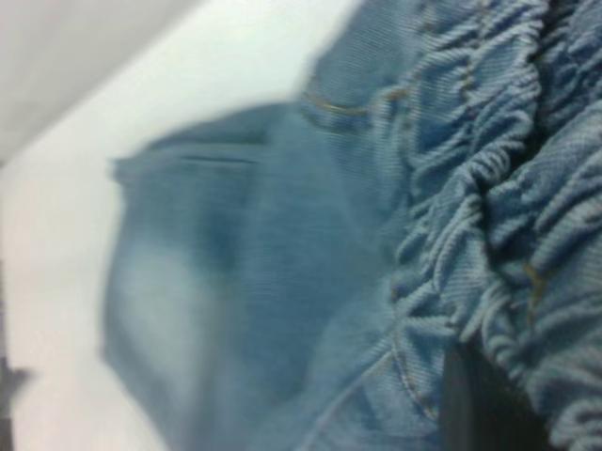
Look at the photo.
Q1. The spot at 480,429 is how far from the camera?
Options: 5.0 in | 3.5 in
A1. 3.5 in

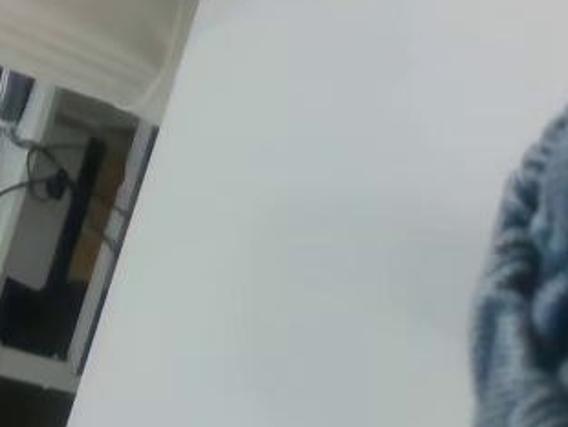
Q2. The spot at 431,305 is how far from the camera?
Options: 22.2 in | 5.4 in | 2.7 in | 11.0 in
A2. 22.2 in

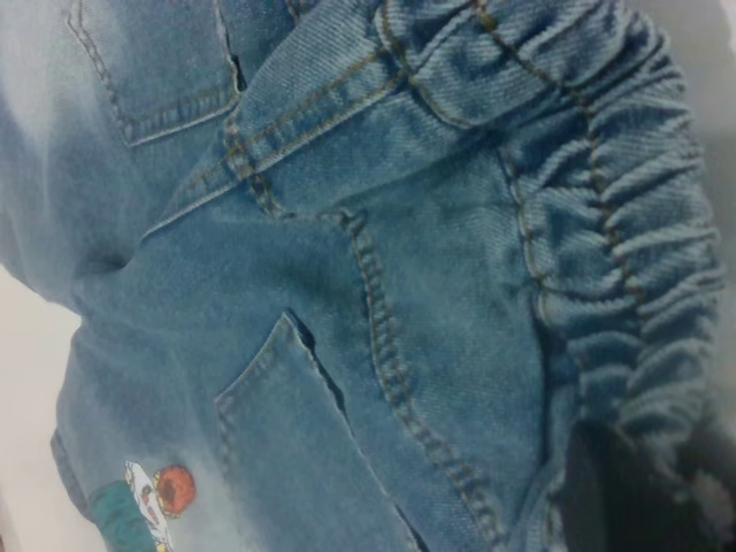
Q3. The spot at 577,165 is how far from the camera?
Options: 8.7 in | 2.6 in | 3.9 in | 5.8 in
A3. 5.8 in

